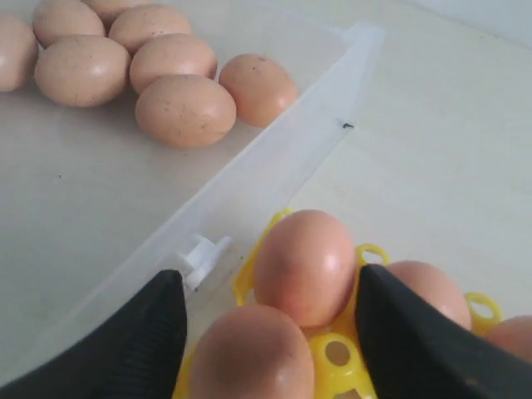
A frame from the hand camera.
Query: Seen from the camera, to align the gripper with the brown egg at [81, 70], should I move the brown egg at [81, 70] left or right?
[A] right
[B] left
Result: A
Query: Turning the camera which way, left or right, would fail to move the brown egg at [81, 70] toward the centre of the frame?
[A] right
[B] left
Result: A
